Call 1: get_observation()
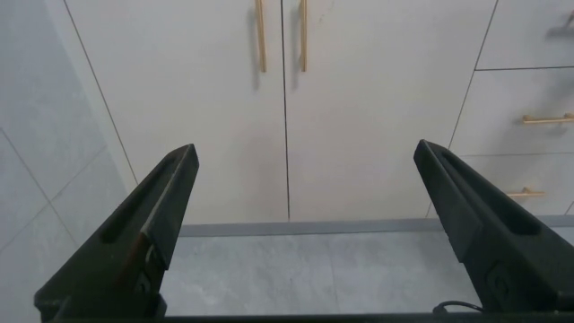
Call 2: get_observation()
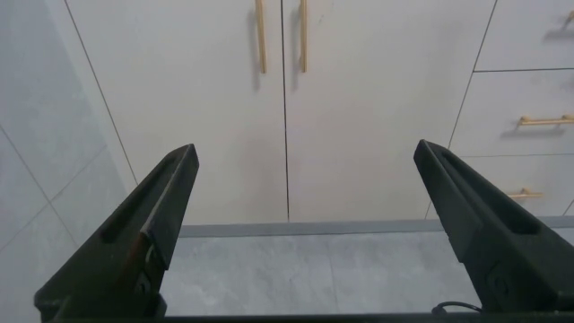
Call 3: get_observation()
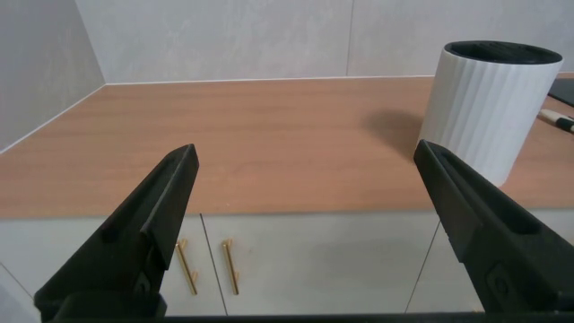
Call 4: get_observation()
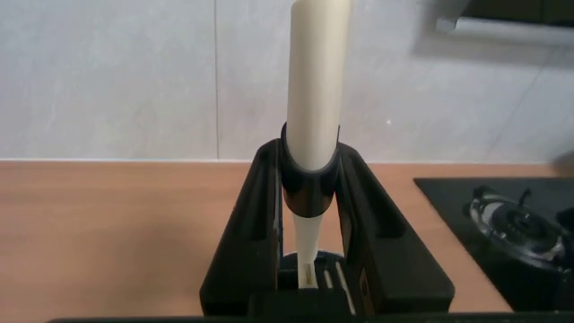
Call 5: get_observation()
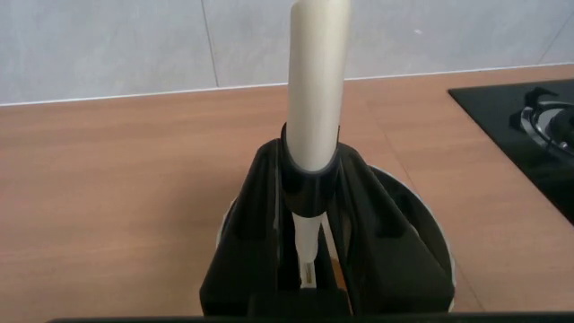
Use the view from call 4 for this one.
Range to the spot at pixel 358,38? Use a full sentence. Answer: From the lens, the spot at pixel 358,38 is about 63.9 cm away.
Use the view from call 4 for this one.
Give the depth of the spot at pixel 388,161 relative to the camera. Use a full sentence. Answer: By my estimate, the spot at pixel 388,161 is 88.0 cm from the camera.
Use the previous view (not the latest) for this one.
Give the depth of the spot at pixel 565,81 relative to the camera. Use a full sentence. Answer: Looking through the camera, the spot at pixel 565,81 is about 79.8 cm away.
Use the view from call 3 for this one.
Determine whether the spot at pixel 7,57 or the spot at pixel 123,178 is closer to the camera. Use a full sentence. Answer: Of the spot at pixel 7,57 and the spot at pixel 123,178, nearest the camera position is the spot at pixel 123,178.
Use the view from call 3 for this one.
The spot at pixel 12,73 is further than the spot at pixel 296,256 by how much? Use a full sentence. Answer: Depth-wise, the spot at pixel 12,73 exceeds the spot at pixel 296,256 by 8.9 cm.
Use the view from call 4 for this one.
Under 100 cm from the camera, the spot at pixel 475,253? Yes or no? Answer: yes
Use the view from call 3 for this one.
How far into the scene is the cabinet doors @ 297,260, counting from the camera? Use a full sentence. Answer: Seen from the camera, the cabinet doors @ 297,260 lie at a depth of 54.4 cm.
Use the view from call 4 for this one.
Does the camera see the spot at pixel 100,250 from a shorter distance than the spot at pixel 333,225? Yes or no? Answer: yes
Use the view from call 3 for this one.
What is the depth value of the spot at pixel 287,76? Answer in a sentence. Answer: The distance between the camera and the spot at pixel 287,76 comes out to 95.0 cm.
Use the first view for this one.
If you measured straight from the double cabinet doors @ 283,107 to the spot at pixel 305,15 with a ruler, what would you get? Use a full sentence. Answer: Between the double cabinet doors @ 283,107 and the spot at pixel 305,15, the distance is 19.8 cm.
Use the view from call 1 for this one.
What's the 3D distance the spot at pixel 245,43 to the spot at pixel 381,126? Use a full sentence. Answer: distance from the spot at pixel 245,43 to the spot at pixel 381,126 is roughly 36.6 cm
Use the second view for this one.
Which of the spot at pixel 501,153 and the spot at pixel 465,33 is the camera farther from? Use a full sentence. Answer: Comparing how far the spot at pixel 501,153 and the spot at pixel 465,33 are from the camera, the farther is the spot at pixel 501,153.
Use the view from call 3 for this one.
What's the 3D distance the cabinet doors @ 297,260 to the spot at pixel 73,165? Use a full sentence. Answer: The distance from the cabinet doors @ 297,260 to the spot at pixel 73,165 is 45.5 cm.
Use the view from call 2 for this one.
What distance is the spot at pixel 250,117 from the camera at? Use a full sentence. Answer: Relative to the camera, the spot at pixel 250,117 sits at a depth of 68.0 cm.
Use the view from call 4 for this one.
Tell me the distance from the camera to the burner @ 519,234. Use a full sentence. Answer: Looking through the camera, the burner @ 519,234 is about 65.3 cm away.
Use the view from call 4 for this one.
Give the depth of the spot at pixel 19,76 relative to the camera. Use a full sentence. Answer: From the lens, the spot at pixel 19,76 is about 56.9 cm away.
